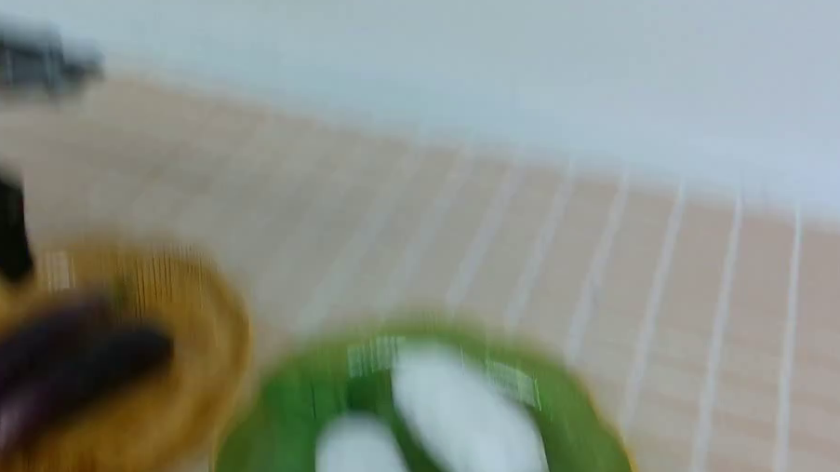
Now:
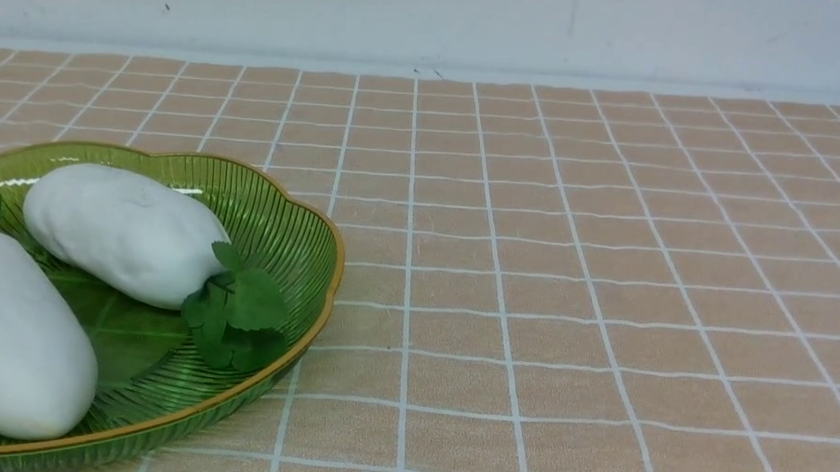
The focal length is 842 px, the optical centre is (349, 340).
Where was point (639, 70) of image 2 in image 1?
out of view
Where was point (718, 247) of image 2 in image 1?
out of view
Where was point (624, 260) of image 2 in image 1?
out of view
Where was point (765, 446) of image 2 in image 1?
out of view
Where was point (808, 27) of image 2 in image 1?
out of view
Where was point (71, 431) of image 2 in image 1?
out of view
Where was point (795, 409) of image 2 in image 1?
out of view
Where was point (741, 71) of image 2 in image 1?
out of view
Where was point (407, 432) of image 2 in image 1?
out of view
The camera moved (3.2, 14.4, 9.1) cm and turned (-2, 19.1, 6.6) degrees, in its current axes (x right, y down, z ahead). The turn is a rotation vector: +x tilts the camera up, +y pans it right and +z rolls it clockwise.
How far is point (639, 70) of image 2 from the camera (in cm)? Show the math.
Same point in image 1: out of view, so can't triangulate
Estimated depth ≈ 71.5 cm
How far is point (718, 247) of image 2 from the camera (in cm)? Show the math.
Same point in image 1: out of view, so can't triangulate
Estimated depth ≈ 49.2 cm
